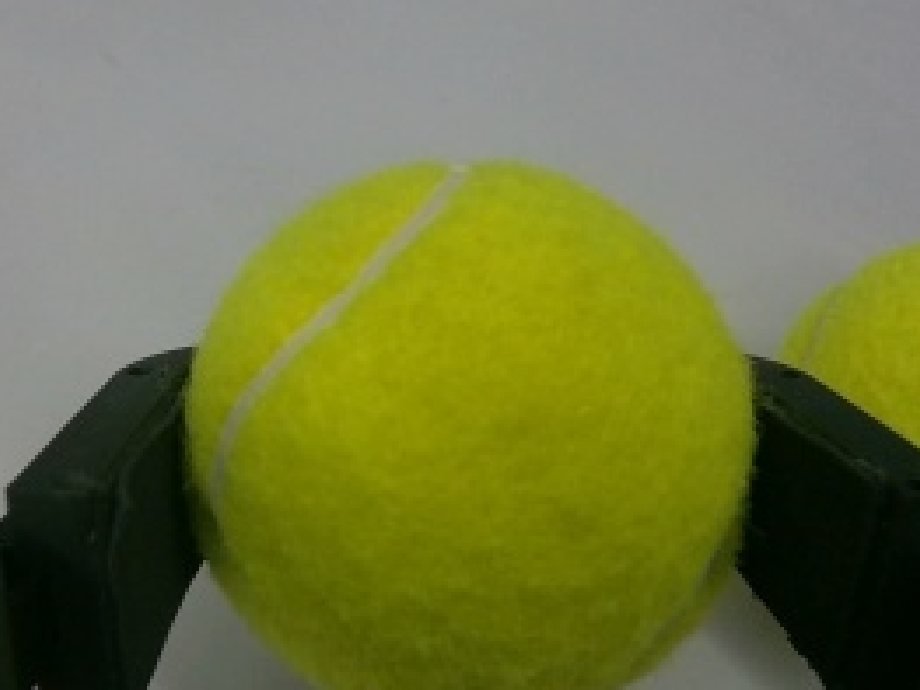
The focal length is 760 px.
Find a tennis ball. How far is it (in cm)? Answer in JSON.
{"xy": [470, 394], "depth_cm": 6.8}
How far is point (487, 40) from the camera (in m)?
0.219
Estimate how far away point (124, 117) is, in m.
0.198
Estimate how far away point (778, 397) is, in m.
0.085
